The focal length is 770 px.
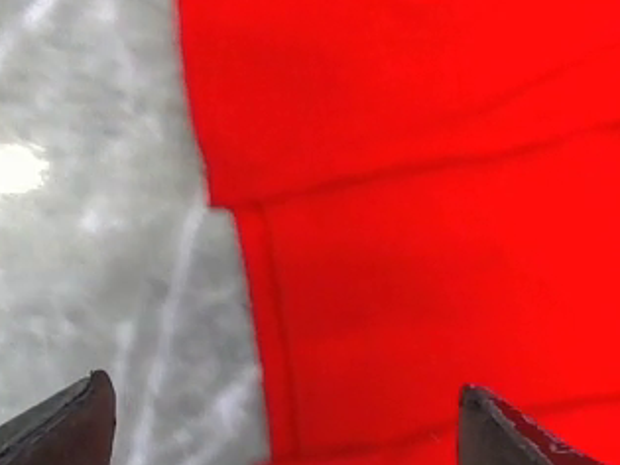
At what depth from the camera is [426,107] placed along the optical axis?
284 millimetres

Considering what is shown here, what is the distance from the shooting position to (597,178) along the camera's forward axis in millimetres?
307

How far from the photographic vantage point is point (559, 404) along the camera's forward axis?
30.3 centimetres

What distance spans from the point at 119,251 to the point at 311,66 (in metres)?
0.091

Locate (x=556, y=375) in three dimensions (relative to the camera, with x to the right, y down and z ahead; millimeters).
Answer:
(98, 57, 302)

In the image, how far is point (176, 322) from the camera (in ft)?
0.849

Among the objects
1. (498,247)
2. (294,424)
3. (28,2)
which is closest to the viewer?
(28,2)

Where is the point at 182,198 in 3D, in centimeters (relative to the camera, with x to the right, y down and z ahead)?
(-4.3, -1.1, 26.0)

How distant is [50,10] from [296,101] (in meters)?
0.083

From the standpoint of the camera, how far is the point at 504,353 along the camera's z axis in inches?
11.62

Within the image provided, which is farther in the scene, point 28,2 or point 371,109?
point 371,109

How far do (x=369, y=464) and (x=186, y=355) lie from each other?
0.079 meters

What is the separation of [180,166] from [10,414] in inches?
3.83

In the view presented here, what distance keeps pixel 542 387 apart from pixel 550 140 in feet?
0.315

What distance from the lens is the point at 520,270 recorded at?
0.297m

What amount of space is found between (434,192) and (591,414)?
0.376ft

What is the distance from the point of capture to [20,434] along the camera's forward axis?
0.109m

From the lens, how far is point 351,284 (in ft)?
0.904

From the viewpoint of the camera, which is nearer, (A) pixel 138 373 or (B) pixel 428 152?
(A) pixel 138 373

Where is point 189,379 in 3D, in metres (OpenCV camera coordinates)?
(-0.041, 0.050, 0.260)

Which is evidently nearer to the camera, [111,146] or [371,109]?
[111,146]

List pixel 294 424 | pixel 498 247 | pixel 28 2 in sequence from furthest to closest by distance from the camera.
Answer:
pixel 498 247 → pixel 294 424 → pixel 28 2

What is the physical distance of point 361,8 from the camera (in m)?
0.277
